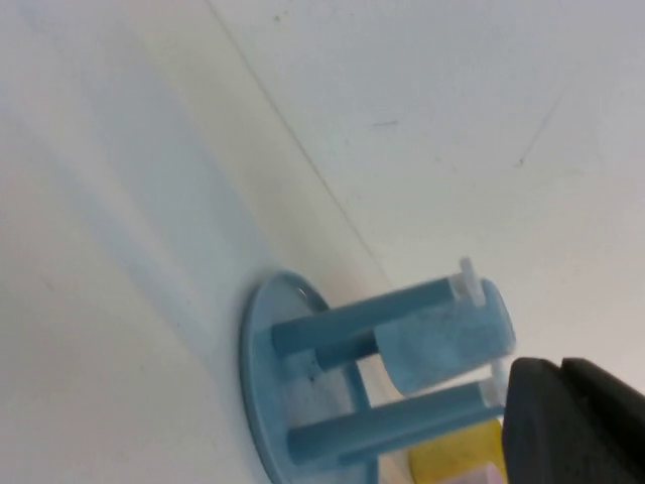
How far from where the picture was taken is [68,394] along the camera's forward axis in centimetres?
25.0

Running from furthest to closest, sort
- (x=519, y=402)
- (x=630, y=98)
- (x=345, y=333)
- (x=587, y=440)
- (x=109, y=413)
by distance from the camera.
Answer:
1. (x=630, y=98)
2. (x=345, y=333)
3. (x=109, y=413)
4. (x=519, y=402)
5. (x=587, y=440)

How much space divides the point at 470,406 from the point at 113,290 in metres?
0.202

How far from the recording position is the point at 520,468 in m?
0.103

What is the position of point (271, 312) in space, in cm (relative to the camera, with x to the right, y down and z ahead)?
(-3.4, 4.5, 44.1)

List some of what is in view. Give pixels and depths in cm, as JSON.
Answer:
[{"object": "stand", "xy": [264, 354], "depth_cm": 40.4}]

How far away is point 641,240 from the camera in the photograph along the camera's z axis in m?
0.727

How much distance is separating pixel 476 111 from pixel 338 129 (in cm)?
14.1

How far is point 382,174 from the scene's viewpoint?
2.204ft

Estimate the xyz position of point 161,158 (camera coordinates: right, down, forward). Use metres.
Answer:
(-0.100, -0.058, 0.389)

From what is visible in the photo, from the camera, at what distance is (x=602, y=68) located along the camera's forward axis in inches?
23.20

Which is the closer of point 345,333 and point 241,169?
point 345,333

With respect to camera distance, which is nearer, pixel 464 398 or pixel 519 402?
pixel 519 402

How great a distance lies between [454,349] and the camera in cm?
41.8

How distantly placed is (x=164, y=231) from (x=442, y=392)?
18.9cm

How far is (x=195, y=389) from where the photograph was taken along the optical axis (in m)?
0.329

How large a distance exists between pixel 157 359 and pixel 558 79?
18.94 inches

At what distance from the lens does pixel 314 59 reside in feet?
1.932
